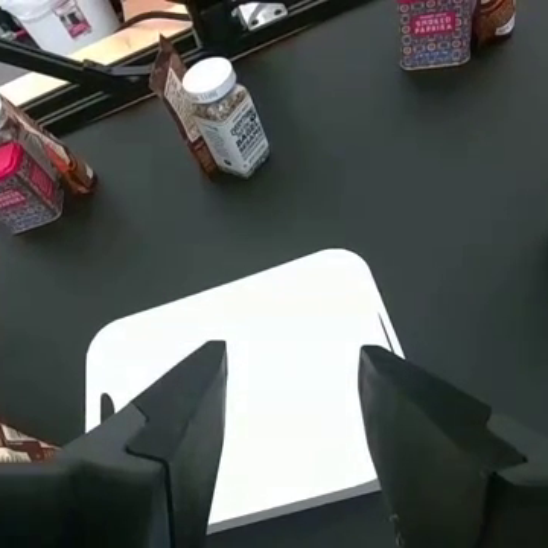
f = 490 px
[INFO] camera range to the white cap at (x=209, y=78): 0.416 m
[INFO] length of the jar at (x=226, y=114): 0.109 m
[INFO] range to the jar at (x=226, y=114): 0.426 m
[INFO] breadth of the white cap at (x=209, y=78): 0.043 m
[INFO] the jar at (x=226, y=114) physical width: 0.053 m
